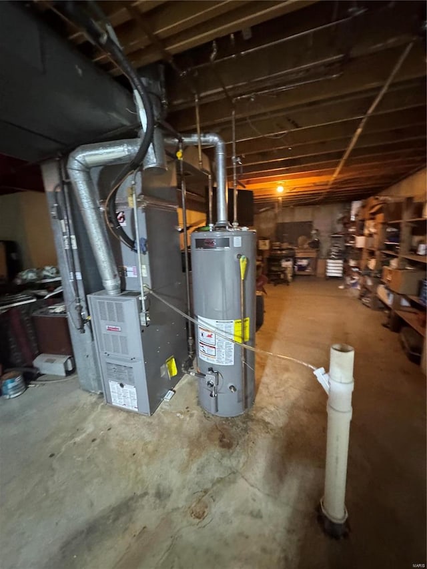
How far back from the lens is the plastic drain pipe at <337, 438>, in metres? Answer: 1.368 m
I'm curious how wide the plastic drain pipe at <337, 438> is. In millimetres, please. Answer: 99 mm
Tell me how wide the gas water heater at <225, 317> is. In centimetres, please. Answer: 42.0 cm
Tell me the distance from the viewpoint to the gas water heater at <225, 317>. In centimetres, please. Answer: 194.5 cm
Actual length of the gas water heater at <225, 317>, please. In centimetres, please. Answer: 133.5 cm
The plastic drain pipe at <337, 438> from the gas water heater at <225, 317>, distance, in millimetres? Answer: 944 mm
